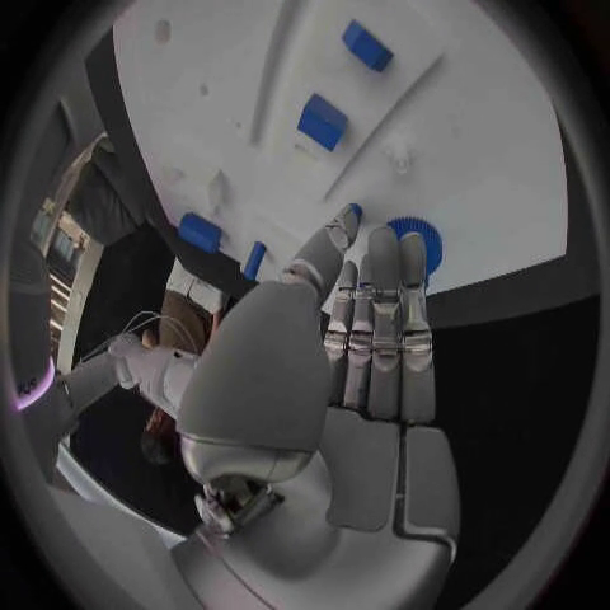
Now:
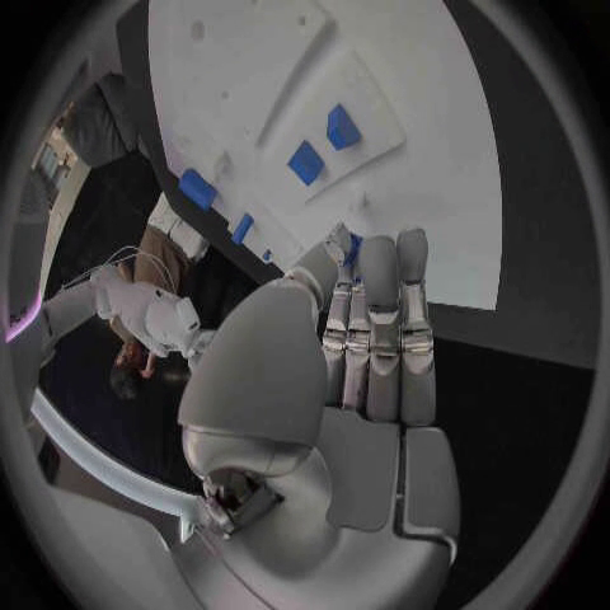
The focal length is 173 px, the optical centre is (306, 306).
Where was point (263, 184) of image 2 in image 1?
[270, 194]
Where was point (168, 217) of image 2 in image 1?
[185, 280]
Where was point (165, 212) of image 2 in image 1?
[181, 275]
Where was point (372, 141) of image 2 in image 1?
[409, 56]
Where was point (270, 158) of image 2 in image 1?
[271, 149]
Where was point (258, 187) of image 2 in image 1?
[264, 201]
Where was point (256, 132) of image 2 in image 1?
[248, 119]
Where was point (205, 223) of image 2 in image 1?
[218, 273]
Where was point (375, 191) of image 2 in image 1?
[418, 138]
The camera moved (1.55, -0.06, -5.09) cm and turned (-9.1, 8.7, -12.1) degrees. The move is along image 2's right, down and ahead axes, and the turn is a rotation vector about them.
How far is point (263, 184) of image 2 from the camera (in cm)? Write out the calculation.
In image 1: (270, 194)
Lens distortion: too large to triangulate
Depth by eye ~ 17.7 cm
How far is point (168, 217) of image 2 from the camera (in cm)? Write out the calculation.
In image 1: (185, 280)
Lens distortion: too large to triangulate
Depth by eye ~ 83.3 cm
